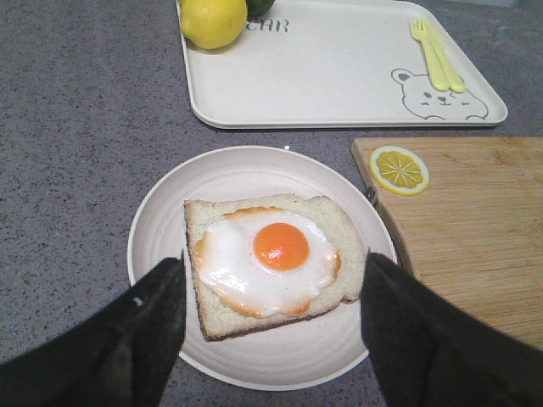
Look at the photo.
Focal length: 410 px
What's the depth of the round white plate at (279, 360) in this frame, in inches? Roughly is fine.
11 in.
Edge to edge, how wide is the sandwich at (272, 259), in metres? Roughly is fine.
0.14 m.
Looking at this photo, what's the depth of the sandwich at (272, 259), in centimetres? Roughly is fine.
30 cm.
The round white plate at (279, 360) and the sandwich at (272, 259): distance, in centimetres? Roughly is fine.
7 cm.
